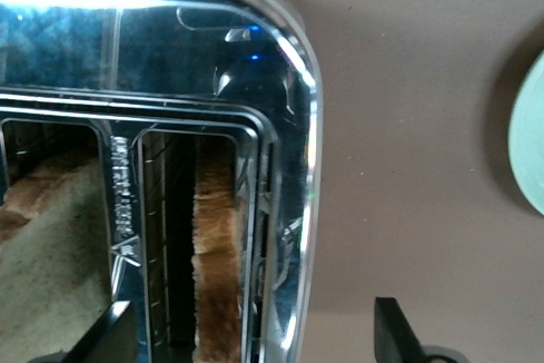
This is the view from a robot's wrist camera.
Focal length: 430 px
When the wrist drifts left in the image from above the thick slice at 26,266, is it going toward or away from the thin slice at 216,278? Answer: away from
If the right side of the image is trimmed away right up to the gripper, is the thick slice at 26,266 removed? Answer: no
